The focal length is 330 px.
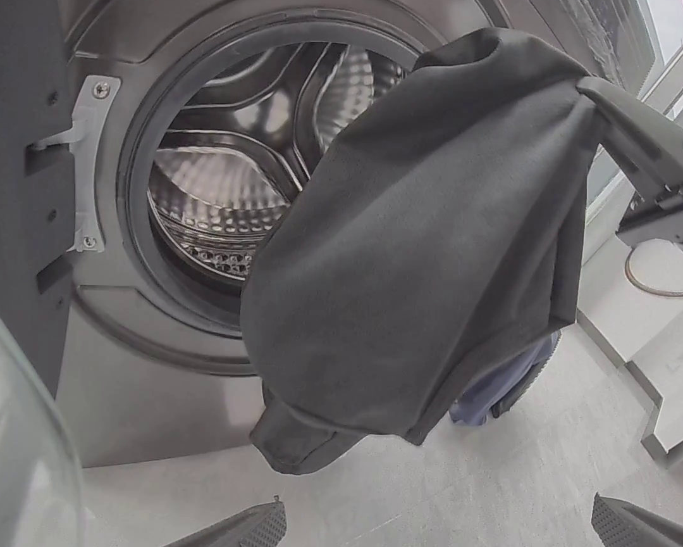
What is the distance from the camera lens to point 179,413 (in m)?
0.42

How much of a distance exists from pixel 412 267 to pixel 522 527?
0.85m

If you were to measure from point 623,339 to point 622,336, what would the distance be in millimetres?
19

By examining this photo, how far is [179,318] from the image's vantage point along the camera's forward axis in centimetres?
33.3

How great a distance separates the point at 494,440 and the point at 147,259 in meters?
0.93

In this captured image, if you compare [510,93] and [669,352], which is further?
[669,352]

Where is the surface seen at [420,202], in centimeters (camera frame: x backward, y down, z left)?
(-13.8, -3.1, -3.2)

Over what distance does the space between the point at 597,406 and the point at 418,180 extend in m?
1.75

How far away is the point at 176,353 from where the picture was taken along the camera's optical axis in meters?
0.36

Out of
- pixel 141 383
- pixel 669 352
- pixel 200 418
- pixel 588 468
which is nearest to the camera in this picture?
pixel 141 383

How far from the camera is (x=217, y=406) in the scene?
440 millimetres

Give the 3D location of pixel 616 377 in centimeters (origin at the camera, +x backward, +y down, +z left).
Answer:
(-162.1, 64.5, -183.3)

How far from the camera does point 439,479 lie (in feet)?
2.07

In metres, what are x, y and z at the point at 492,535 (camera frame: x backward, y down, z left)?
(-0.533, 0.588, -0.312)

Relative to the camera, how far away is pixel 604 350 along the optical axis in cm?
179.4

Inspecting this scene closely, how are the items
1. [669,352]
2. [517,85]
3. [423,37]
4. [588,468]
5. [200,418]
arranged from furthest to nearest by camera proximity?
[669,352] → [588,468] → [200,418] → [423,37] → [517,85]

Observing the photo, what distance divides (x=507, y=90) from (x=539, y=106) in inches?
0.65

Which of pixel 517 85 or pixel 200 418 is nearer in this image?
pixel 517 85

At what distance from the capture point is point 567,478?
751mm

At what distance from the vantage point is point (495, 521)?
1.859 feet

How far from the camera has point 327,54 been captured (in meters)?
0.48

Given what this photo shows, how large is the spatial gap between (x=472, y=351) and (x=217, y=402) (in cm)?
40.2

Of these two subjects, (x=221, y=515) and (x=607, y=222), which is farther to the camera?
(x=607, y=222)
